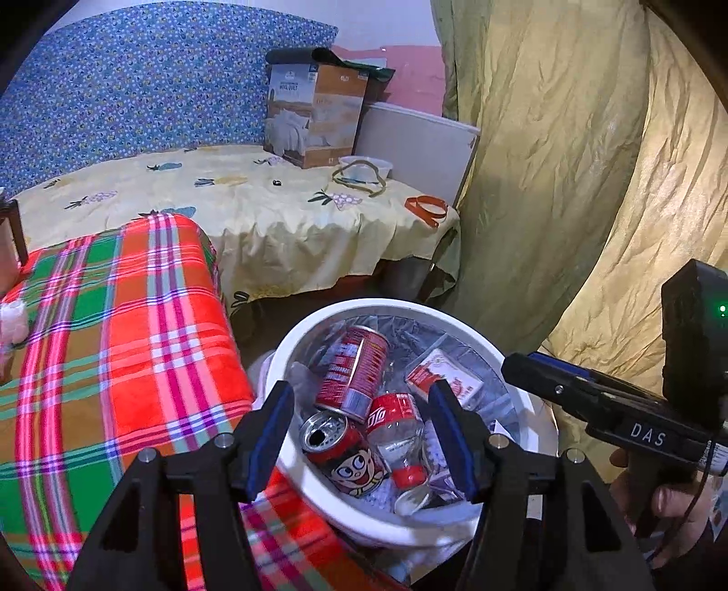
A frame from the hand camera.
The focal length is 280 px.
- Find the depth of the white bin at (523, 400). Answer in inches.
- 9.2 inches
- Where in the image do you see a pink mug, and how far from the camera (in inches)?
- no pink mug visible
